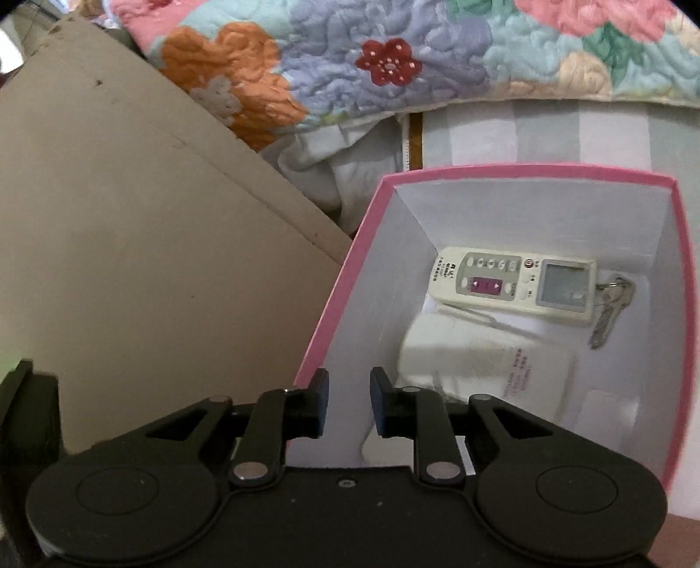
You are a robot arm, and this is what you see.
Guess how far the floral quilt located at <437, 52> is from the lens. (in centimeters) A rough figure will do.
17 centimeters, roughly.
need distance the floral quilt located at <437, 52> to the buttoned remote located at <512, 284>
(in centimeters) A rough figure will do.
Around 18 centimeters, point to point.
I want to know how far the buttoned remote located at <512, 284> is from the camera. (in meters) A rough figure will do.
Somewhere near 0.23 meters.
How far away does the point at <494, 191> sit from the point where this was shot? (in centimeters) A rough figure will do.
The point at <494, 191> sits about 19 centimeters away.
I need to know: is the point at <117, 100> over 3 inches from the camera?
Yep.
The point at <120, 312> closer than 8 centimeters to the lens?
Nope.
